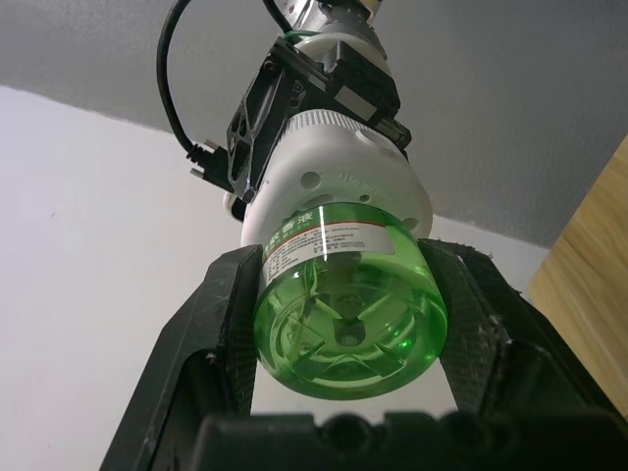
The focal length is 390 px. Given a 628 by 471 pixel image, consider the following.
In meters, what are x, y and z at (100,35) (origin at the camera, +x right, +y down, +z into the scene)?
(-0.333, -0.314, 0.599)

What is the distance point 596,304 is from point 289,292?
475mm

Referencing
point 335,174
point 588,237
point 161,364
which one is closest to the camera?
point 161,364

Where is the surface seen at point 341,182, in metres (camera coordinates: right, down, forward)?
(0.008, -0.015, 0.111)

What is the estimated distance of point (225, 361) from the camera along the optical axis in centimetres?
6.5

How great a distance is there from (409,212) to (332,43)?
9.7cm

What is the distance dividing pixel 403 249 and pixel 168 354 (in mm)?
52

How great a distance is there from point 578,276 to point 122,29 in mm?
726

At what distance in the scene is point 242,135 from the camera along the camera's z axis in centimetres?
17.0

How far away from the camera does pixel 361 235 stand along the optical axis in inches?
3.36

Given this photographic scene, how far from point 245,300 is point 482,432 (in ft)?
0.165

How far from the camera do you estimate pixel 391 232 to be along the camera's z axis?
0.296 ft

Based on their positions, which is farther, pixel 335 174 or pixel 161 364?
pixel 335 174

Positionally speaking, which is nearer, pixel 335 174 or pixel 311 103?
pixel 335 174

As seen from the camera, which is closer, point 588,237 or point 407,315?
point 407,315

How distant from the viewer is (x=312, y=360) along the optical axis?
3.49 inches

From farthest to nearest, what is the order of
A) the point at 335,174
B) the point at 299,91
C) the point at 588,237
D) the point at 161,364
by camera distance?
the point at 588,237 → the point at 299,91 → the point at 335,174 → the point at 161,364

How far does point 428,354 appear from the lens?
0.288ft

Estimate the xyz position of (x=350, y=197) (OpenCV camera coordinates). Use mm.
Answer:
(11, -11, 114)

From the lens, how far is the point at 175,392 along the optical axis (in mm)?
61

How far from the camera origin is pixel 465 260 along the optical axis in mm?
84

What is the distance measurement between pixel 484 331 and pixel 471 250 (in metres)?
0.026

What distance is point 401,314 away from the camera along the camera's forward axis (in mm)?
83
